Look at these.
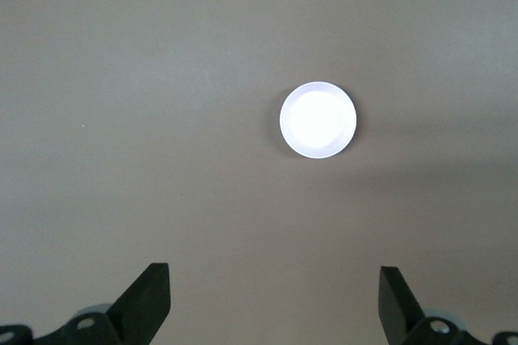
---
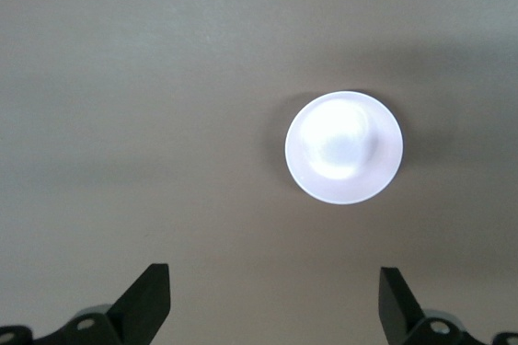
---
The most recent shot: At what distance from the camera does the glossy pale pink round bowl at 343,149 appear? 39.4 centimetres.
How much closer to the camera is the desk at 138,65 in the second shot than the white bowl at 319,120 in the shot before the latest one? 21.0 centimetres.
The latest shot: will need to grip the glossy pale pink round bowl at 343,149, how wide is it 12.4 centimetres.
